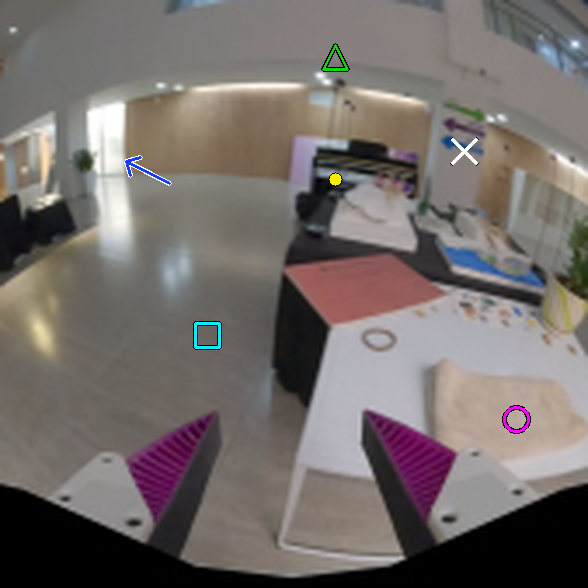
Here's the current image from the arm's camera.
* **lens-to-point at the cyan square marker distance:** 1.85 meters
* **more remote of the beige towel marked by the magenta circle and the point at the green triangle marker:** The point at the green triangle marker
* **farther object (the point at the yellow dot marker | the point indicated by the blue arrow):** The point indicated by the blue arrow
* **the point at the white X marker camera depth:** 2.98 meters
